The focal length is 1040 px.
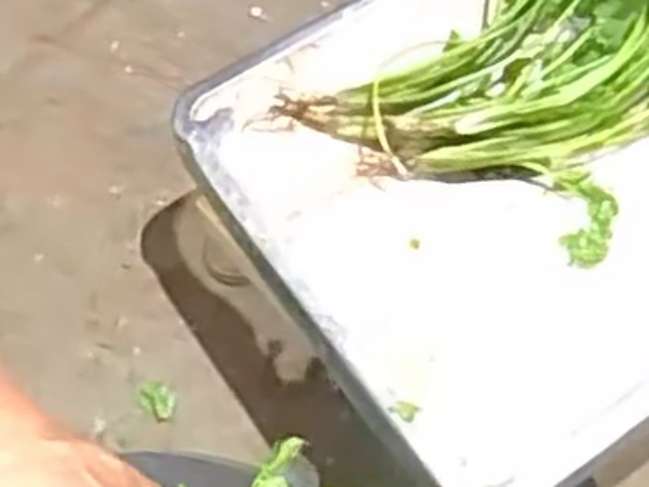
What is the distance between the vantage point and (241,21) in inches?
29.31

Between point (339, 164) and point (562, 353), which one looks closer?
point (562, 353)

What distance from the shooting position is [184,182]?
67.1 cm

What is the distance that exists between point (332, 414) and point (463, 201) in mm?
143

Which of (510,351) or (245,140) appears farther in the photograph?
(245,140)

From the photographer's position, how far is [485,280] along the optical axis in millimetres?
516

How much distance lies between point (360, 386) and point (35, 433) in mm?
164

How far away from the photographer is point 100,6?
2.501 ft

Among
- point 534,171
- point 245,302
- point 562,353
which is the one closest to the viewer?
point 562,353

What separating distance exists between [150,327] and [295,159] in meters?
0.149

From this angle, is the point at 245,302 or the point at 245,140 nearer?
the point at 245,140

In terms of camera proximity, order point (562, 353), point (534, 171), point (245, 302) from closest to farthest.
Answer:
1. point (562, 353)
2. point (534, 171)
3. point (245, 302)

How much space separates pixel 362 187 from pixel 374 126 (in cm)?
3.4

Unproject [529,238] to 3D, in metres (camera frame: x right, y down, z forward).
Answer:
(0.105, -0.003, 0.524)

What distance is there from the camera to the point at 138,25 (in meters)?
0.750

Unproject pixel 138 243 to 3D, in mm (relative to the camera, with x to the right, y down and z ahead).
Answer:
(-115, 0, 655)

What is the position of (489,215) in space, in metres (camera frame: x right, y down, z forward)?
(0.086, -0.015, 0.536)

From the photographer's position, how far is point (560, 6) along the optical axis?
1.911ft

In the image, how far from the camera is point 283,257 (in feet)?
1.758

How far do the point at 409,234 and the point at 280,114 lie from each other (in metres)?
0.104

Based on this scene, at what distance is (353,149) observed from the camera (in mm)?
563

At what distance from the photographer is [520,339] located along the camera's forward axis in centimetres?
49.9

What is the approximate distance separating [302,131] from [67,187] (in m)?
0.194
